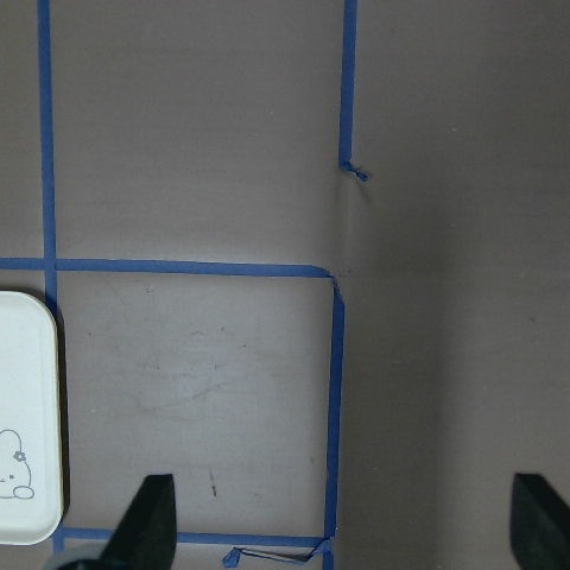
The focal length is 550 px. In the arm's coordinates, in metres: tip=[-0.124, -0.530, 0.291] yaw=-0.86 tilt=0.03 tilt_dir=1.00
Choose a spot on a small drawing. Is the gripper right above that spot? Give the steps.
Small drawing: at (0, 474)
Spot straight below the gripper: (327, 327)
Error right in the picture ~ -0.287 m
Error up in the picture ~ -0.126 m
Picture right, in the arm's axes = (cos(yaw), sin(yaw)) = (cos(-0.86), sin(-0.86)) = (0.652, -0.758)
Picture up, in the arm's axes = (-sin(yaw), cos(yaw)) = (0.758, 0.652)
Move = error right * picture right + error up * picture up = -0.287 * (0.652, -0.758) + (-0.126) * (0.758, 0.652) = (-0.283, 0.135) m
Goal = tip + move = (-0.124, -0.530) + (-0.283, 0.135) = (-0.407, -0.395) m
Distance to move = sqrt((-0.283)**2 + 0.135**2) = 0.314 m
Lined up (within 0.02 m)? 0.314 >= 0.02, so no
